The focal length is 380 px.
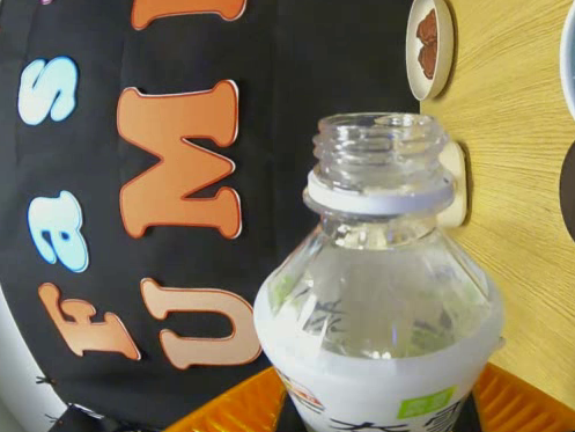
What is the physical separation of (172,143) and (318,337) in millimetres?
771

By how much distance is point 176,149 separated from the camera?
0.778 meters

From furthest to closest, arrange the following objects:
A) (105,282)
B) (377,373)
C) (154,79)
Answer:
(105,282) > (154,79) > (377,373)

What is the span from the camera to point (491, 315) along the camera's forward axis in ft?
0.259

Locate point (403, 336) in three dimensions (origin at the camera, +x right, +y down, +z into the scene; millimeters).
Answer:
(23, 29, 74)

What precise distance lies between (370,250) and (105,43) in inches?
38.63

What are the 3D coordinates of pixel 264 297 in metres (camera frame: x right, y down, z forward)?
(-0.007, 0.024, 0.096)

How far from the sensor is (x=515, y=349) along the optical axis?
0.328 m

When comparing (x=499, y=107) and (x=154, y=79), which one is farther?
(x=154, y=79)

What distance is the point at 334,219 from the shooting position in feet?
0.272

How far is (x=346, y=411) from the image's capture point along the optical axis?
8.1 centimetres

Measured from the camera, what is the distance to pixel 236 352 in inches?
33.63

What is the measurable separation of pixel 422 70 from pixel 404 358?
59.9 centimetres

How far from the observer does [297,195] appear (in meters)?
0.760

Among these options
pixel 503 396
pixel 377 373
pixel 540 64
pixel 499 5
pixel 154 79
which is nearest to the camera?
pixel 377 373

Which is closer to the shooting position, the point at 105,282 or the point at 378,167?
the point at 378,167

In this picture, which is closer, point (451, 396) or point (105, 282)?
point (451, 396)

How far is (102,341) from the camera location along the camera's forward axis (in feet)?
3.025

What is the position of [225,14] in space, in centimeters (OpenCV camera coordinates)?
(-16.5, -49.6, 72.0)

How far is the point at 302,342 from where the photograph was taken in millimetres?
80

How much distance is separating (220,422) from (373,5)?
83.3cm

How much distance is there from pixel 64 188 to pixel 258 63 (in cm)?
60.0

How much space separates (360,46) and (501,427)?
0.772m
